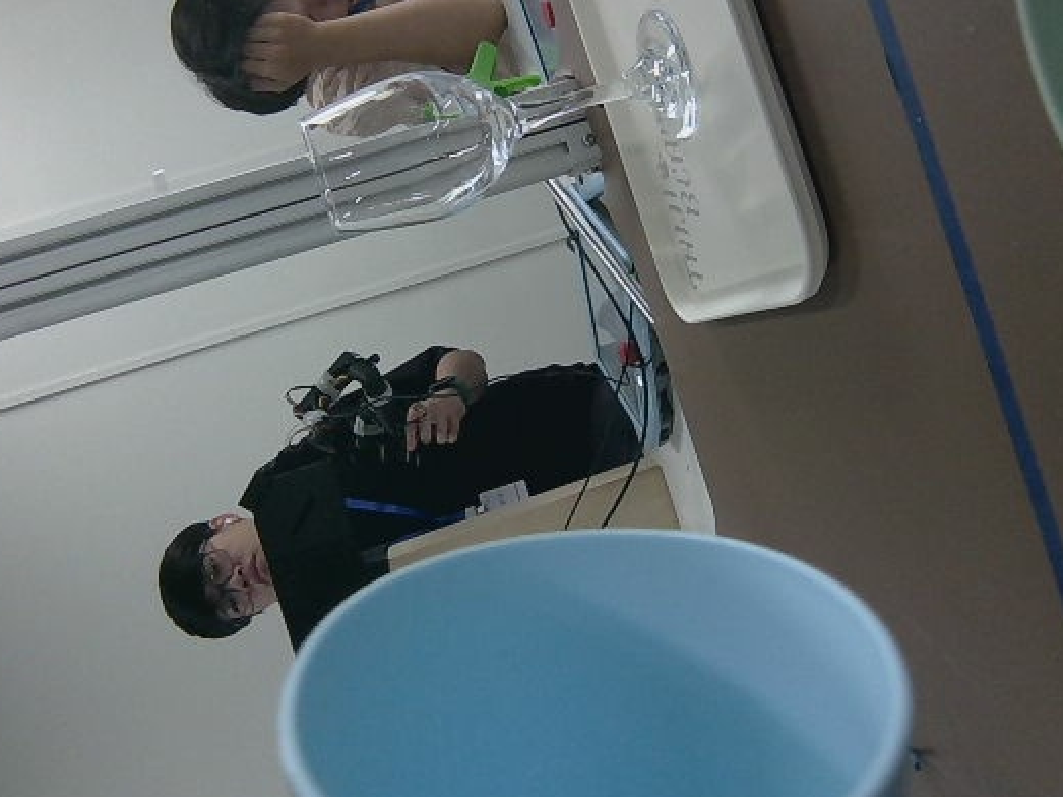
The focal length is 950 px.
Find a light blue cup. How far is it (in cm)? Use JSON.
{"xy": [659, 700], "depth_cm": 19.1}
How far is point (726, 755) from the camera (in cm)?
18.3
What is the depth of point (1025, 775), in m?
0.374
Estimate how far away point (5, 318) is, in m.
0.638
